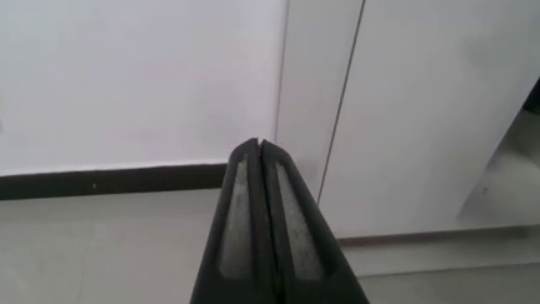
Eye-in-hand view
* **spatial distance the spot at (355, 233) to the cabinet near (428, 90):** 237mm
* **Distance (the spot at (121, 170), the spot at (290, 45)):** 365mm
* **the cabinet near (428, 90) depth from viewpoint:** 441mm
* **the spot at (121, 170) range from camera:** 703mm
* **nearer the camera, the spot at (353, 20) or the spot at (384, 244):** the spot at (353, 20)
* **the spot at (290, 45) depth estimate:** 578mm
* **depth of the spot at (421, 18):** 384mm
* **camera depth of the spot at (355, 233):** 591mm
